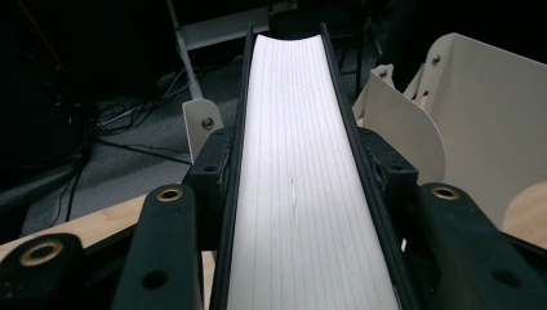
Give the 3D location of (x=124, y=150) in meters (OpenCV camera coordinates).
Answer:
(-0.774, -0.025, 1.450)

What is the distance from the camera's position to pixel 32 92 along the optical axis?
1123mm

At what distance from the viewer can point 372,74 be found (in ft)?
0.80

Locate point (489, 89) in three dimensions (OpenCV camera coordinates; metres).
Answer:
(0.180, -0.055, 0.231)

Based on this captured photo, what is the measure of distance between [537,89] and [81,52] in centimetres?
187.2

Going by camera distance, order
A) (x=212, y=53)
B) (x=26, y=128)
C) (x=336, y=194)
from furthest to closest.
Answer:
(x=212, y=53)
(x=26, y=128)
(x=336, y=194)

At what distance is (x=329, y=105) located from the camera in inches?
4.11

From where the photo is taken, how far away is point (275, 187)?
8.0 centimetres

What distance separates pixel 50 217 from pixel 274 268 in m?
1.48

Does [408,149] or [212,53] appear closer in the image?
[408,149]

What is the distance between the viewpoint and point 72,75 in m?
1.61

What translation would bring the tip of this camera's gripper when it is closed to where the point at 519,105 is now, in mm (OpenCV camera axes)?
(179, -40, 102)

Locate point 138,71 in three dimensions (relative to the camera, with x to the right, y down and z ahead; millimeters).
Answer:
(-719, -445, 1486)

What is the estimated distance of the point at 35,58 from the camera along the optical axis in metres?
1.39

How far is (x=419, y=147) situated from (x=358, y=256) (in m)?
0.18

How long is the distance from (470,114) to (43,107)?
58.35 inches

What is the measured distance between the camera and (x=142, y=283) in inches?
1.84

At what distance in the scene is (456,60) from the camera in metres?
0.25

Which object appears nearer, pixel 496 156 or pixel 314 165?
pixel 314 165

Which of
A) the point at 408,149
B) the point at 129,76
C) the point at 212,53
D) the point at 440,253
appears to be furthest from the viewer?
the point at 212,53

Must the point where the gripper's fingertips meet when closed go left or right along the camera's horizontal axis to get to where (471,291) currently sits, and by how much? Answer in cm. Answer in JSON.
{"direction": "right", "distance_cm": 2.2}

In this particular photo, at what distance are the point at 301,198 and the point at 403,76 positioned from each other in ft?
4.88

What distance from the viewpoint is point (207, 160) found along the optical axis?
0.263 feet

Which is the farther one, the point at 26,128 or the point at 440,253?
the point at 26,128

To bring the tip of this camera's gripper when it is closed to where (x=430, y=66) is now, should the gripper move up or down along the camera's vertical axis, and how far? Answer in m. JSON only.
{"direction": "up", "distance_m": 0.085}

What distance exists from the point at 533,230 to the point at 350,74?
147.5cm

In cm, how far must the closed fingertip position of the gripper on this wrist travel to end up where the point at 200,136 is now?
12.3
